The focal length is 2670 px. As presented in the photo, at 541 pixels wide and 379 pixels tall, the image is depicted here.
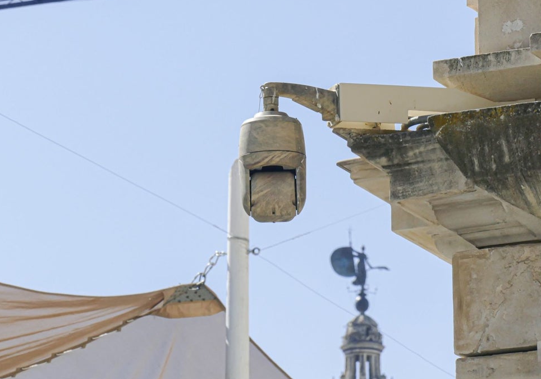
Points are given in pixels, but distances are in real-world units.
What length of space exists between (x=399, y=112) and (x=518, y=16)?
74 cm

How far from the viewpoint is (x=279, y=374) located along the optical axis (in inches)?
886

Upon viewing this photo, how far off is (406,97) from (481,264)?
2.95 feet

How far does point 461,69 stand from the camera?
1108cm

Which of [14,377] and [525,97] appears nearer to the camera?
[525,97]

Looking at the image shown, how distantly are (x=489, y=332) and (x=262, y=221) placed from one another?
1162 millimetres

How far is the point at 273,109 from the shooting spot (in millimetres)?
11711

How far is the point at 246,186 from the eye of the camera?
37.9 feet

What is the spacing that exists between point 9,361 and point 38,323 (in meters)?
0.58

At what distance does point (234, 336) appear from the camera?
63.4ft

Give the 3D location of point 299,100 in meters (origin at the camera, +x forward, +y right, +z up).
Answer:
(11.59, 0.13, 0.39)

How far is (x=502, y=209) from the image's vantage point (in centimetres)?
1122

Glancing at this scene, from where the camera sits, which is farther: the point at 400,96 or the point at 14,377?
the point at 14,377

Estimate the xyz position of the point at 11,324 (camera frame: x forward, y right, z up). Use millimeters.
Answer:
(20866, -2023, -1056)

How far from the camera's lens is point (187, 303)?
21.9m

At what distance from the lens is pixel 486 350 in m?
10.9

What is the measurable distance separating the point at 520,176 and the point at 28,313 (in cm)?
1104

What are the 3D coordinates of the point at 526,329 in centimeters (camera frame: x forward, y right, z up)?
(1083, 104, -57)

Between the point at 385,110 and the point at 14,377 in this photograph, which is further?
the point at 14,377

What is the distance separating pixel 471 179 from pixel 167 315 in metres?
11.4

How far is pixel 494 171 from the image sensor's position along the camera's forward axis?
10.6m
